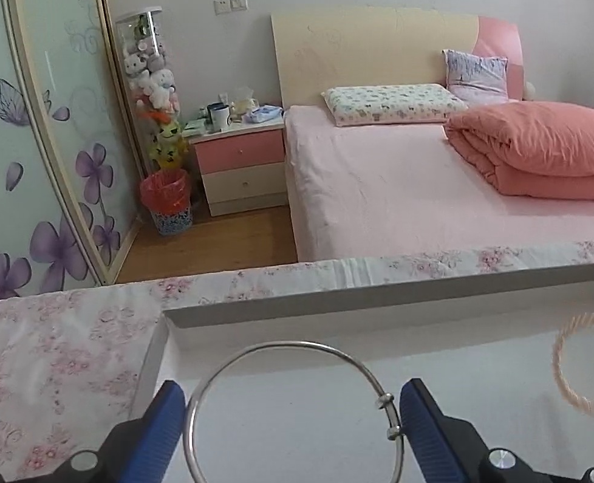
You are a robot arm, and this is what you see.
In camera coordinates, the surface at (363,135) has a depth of 1.5 meters.
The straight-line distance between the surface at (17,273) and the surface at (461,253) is 1.2 meters.
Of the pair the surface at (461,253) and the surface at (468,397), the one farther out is the surface at (461,253).
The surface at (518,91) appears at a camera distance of 1.9 meters.
